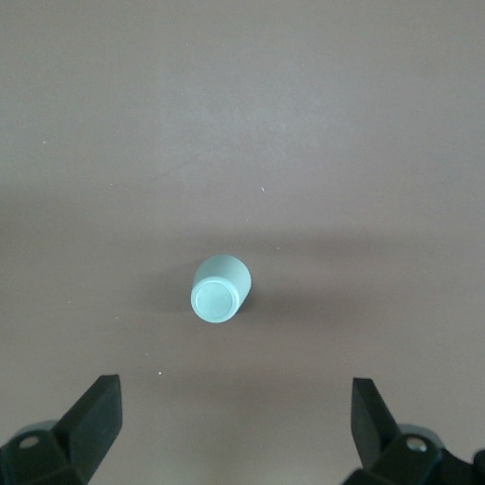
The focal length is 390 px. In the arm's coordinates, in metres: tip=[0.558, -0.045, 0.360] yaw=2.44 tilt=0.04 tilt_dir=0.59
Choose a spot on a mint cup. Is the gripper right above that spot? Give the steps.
Mint cup: at (221, 280)
Spot straight below the gripper: (258, 247)
Gap right in the picture: about -0.040 m
Gap up in the picture: about -0.024 m
Picture right, in the arm's axes = (cos(yaw), sin(yaw)) = (cos(2.44), sin(2.44)) = (-0.764, 0.645)
Picture up, in the arm's axes = (-sin(yaw), cos(yaw)) = (-0.645, -0.764)
Move = gap right * picture right + gap up * picture up = -0.040 * (-0.764, 0.645) + (-0.024) * (-0.645, -0.764) = (0.046, -0.007) m
Target = tip + move = (0.558, -0.045) + (0.046, -0.007) = (0.604, -0.052) m
Distance to move = sqrt(0.046^2 + (-0.007)^2) = 0.047 m
Lined up (within 0.02 m)? 0.047 >= 0.02, so no
